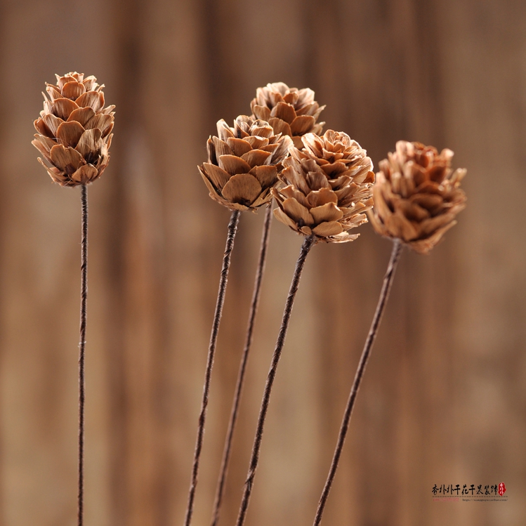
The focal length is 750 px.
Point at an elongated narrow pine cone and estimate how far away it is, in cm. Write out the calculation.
Location: (74, 130)
Opposite edges: (73, 185), (76, 71)
Apparent size = sqrt((76 - 73)^2 + (185 - 71)^2) = 114 px
True size ≈ 3.0 cm
Distance from the camera = focal length * true size / apparent size = 750 * 3.0 / 114 = 19.7 cm
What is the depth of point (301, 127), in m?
0.224
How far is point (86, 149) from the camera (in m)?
0.196
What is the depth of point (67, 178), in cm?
19.8
